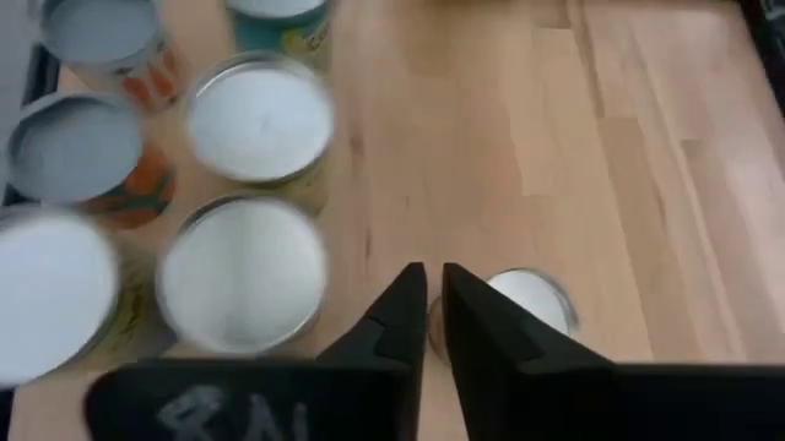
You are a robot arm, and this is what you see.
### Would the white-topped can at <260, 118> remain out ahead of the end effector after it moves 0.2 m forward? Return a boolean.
False

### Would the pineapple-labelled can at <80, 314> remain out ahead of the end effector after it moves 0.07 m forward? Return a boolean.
False

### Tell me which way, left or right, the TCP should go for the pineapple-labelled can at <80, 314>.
Left for the pineapple-labelled can at <80, 314>.

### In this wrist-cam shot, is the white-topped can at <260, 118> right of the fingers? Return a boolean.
False

